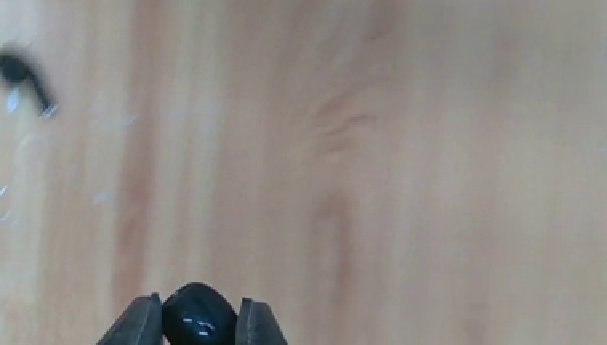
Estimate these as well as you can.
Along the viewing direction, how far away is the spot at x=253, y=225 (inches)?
I'd say 12.3 in.
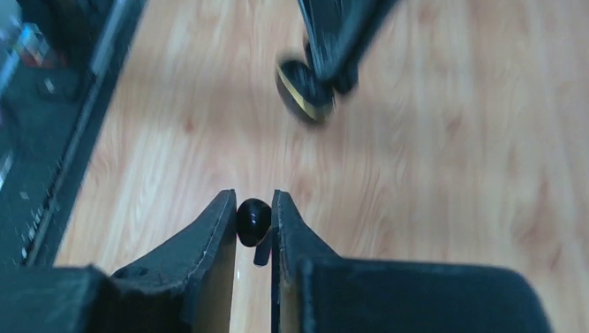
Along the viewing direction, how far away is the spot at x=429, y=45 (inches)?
I'd say 22.4 in.
